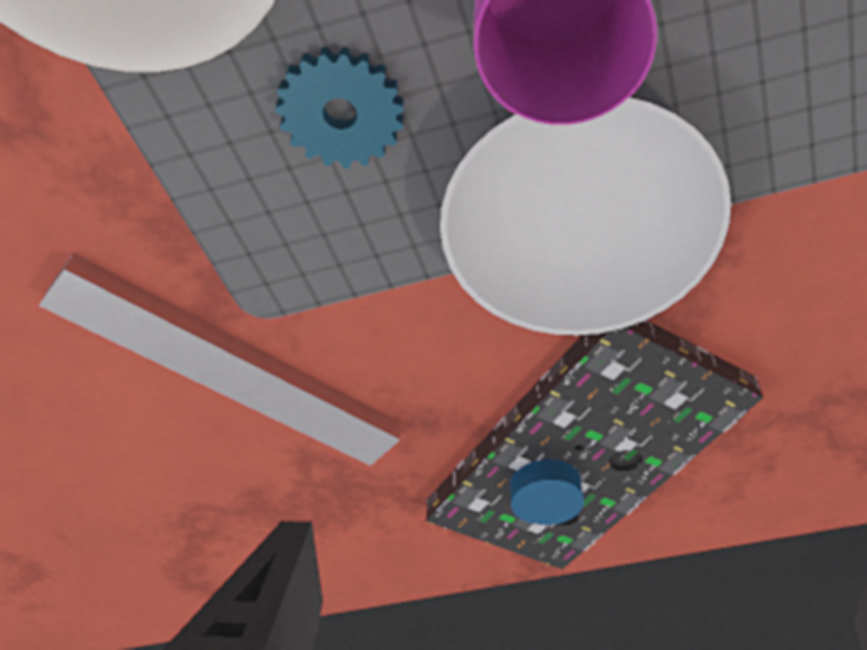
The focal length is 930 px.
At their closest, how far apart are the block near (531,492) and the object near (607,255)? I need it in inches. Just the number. 0.6
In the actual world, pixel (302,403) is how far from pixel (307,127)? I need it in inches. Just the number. 7.5
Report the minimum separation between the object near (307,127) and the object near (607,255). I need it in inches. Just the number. 1.4
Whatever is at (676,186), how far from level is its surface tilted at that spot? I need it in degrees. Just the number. 35
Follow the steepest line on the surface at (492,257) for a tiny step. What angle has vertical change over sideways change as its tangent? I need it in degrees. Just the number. 42
